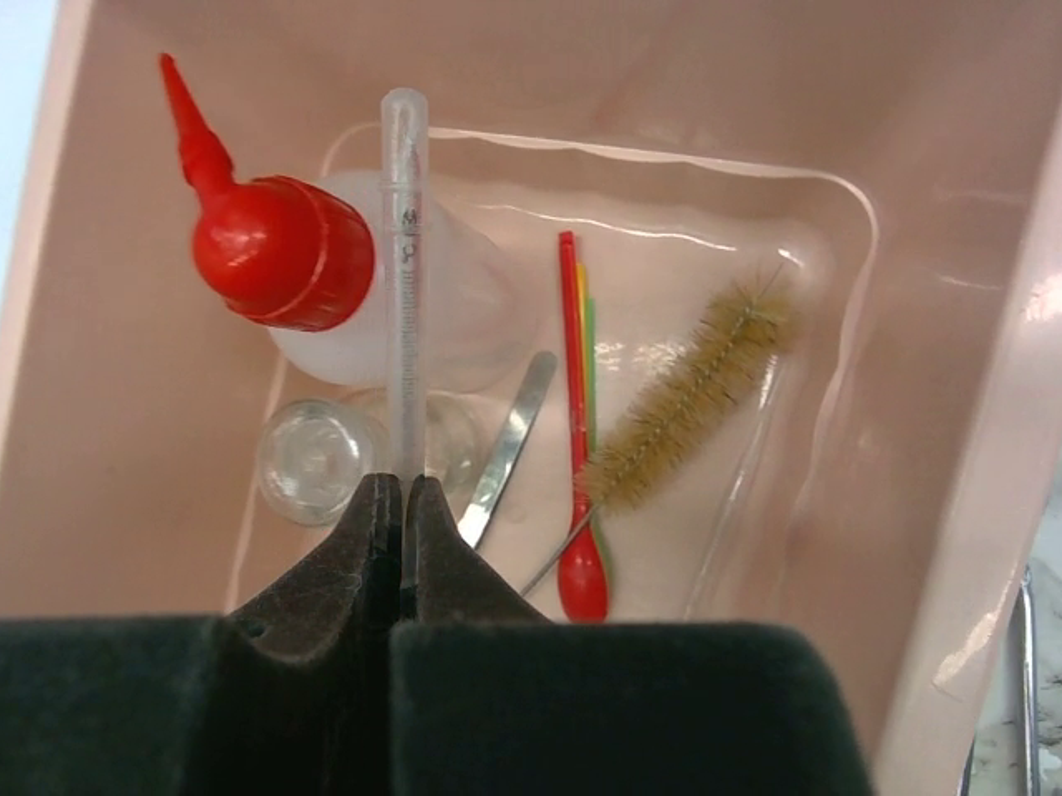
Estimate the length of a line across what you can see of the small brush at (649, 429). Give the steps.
Physical span ≈ 2.6 cm
Endpoints: (627, 412), (687, 460)
Apparent span = √((687 - 627)² + (460 - 412)²) = 77 px
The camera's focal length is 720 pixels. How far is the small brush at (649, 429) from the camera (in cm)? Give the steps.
Depth = focal length × physical span / apparent span = 720 × 2.6 / 77 = 24.3 cm
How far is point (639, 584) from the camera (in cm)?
25.6
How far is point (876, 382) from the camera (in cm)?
16.2
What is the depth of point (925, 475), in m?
0.117
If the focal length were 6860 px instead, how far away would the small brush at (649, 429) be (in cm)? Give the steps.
Depth = focal length × physical span / apparent span = 6860 × 2.6 / 77 = 231.6 cm
